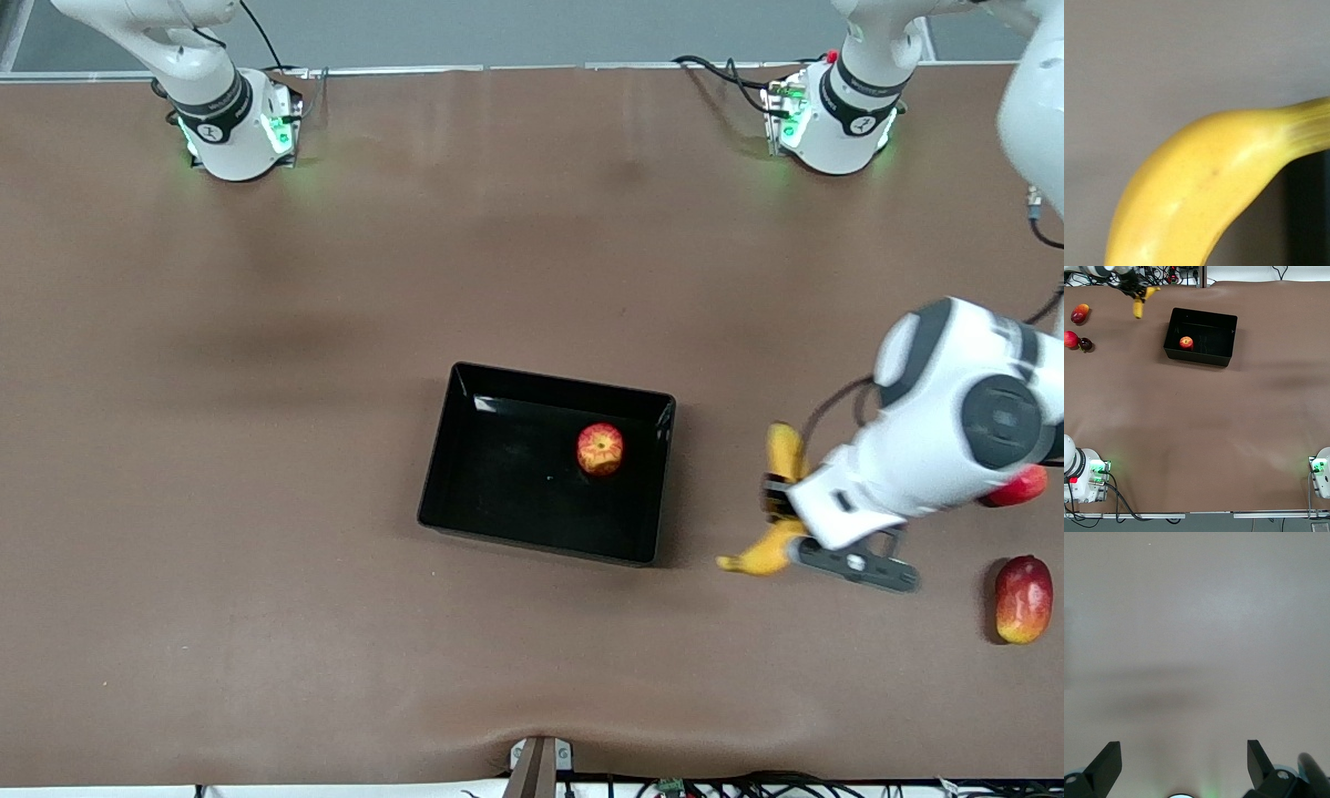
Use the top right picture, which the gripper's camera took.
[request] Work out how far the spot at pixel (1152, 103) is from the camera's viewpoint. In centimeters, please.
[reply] Approximately 34.4 cm.
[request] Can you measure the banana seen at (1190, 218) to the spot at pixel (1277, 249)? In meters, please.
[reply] Approximately 0.263 m.
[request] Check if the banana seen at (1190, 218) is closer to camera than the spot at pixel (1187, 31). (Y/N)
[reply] Y.
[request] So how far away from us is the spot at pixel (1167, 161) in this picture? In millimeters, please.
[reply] Approximately 132 mm.
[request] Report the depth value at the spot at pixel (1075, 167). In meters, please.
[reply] Approximately 0.334 m.
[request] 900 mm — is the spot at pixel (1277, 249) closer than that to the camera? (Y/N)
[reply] Y.
